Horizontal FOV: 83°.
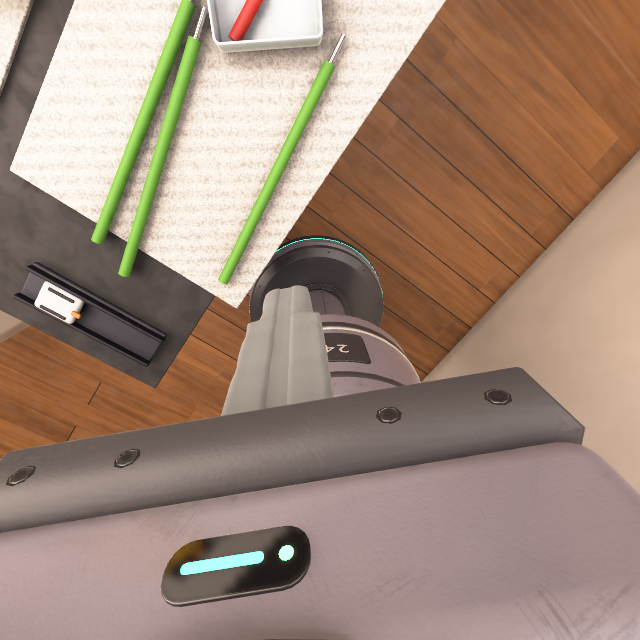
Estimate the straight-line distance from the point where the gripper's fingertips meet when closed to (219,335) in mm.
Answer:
1277

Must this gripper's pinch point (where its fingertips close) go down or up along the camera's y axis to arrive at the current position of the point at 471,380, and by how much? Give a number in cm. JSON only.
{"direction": "down", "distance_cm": 1.8}

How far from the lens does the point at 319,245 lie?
1.03 m

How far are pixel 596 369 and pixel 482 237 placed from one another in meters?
0.58

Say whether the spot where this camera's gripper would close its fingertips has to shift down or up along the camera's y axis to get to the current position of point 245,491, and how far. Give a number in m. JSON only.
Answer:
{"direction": "down", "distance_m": 0.034}

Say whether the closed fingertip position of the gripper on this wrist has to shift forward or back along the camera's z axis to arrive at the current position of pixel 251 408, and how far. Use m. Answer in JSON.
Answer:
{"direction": "back", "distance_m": 0.091}

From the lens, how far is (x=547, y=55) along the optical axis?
1098mm

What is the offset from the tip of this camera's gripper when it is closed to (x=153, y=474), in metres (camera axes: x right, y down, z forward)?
(-0.015, 0.033, -0.121)

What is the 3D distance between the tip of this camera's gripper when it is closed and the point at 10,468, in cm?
12.7

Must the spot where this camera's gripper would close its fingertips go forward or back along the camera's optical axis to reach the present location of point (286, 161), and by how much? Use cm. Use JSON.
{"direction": "forward", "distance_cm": 31.3}

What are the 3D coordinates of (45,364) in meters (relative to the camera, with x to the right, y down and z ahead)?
(-1.074, 0.174, 1.413)

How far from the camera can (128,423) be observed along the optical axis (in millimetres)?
1542

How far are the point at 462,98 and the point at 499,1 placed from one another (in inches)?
9.90

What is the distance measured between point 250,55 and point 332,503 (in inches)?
21.79

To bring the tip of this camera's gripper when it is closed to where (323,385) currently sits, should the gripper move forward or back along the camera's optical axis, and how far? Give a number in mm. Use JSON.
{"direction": "back", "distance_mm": 87}

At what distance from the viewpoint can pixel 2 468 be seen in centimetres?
7.2

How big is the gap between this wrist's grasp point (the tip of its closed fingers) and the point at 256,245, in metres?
0.39

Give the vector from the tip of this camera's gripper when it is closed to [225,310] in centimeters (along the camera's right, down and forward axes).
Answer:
(-34.2, -3.0, 118.0)

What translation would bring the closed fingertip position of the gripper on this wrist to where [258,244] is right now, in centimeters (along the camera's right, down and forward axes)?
(-7.9, -11.0, 36.9)

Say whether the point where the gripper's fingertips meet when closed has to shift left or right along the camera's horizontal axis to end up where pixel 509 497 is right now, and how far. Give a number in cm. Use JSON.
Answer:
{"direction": "right", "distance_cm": 4.1}
